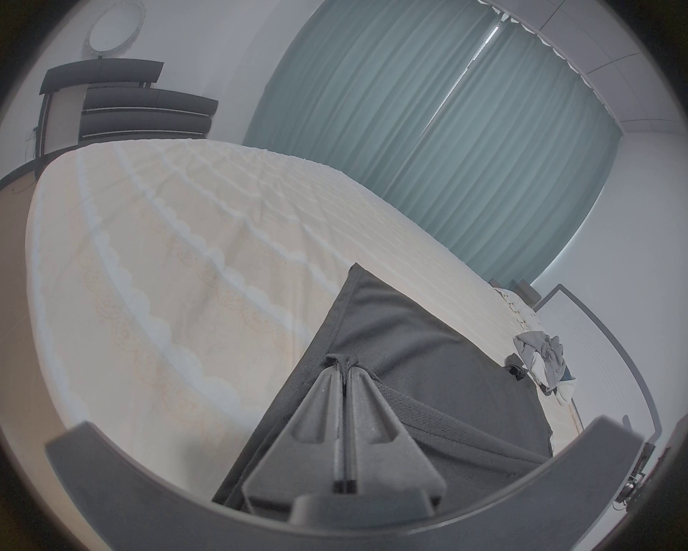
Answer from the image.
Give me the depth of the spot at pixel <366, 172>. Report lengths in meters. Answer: Approx. 1.432 m
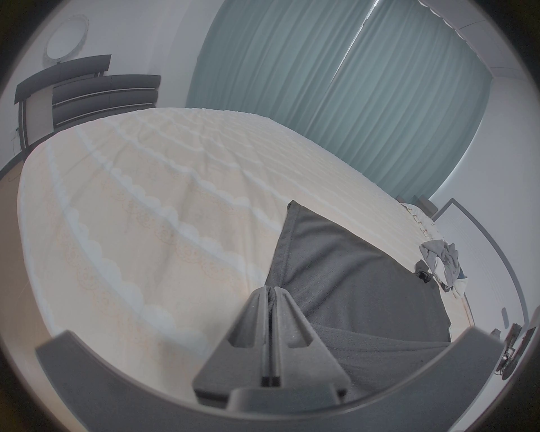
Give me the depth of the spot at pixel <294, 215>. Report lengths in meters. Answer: Approx. 0.213 m
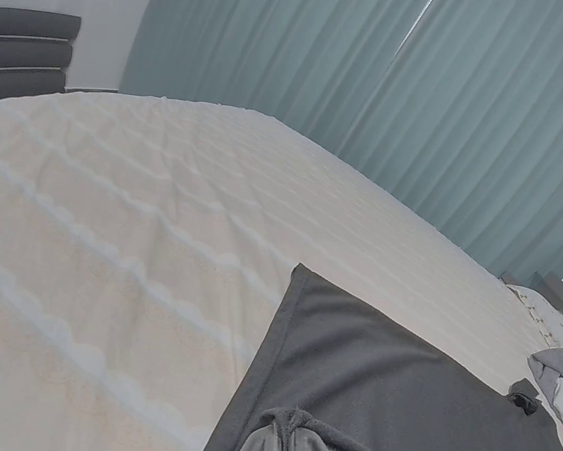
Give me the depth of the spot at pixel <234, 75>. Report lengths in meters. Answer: Approx. 1.678 m
